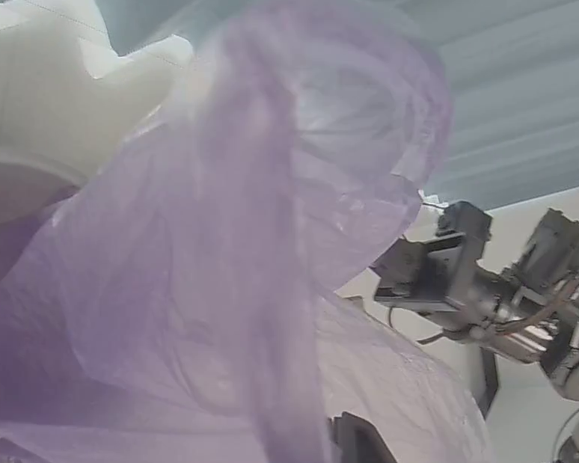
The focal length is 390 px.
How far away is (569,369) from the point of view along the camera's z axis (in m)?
0.250

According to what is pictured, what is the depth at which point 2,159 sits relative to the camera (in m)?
0.224

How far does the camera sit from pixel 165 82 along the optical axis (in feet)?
2.333

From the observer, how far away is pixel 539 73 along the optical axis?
72.1 cm

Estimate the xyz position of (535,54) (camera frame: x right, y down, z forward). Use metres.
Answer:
(0.498, -0.365, 0.659)

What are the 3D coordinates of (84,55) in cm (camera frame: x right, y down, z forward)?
(-34.8, -29.0, 57.9)

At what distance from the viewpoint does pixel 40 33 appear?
517 mm

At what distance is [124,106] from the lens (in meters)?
0.627

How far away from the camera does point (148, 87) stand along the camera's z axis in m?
0.675

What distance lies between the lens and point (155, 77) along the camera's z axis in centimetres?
69.3

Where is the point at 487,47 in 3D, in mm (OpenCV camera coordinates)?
(382, -362, 657)

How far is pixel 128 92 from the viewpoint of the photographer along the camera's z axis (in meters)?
0.639
